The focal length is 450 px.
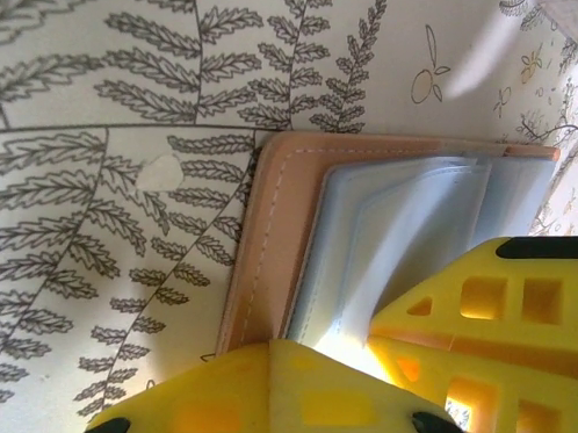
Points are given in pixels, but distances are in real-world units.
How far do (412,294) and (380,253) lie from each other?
1.7 cm

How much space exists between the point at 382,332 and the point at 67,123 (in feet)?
0.30

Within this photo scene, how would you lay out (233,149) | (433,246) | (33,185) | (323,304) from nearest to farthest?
(33,185) < (233,149) < (323,304) < (433,246)

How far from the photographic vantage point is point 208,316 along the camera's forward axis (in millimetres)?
83

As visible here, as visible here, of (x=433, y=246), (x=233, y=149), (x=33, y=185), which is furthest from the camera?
(x=433, y=246)

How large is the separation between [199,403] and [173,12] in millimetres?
57

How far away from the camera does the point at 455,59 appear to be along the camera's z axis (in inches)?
4.37

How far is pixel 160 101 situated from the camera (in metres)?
0.06

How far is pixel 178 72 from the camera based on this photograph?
0.195 feet

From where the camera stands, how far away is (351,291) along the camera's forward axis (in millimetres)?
106

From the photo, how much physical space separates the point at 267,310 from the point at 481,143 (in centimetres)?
8.8

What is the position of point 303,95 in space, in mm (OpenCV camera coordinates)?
(2, -21, 78)

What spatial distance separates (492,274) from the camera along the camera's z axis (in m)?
0.11

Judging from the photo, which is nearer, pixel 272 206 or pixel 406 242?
pixel 272 206

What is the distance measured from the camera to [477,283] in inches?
4.44

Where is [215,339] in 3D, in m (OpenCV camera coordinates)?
(-0.014, 0.024, 0.087)

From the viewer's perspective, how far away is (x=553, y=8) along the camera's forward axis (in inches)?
5.43

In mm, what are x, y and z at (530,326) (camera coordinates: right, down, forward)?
(51, 23, 98)

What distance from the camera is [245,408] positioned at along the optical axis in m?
0.07

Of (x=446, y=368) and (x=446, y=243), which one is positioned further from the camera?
(x=446, y=243)

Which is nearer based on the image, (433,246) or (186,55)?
(186,55)

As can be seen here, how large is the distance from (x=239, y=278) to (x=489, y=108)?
9.7 cm

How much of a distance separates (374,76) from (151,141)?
0.05 metres
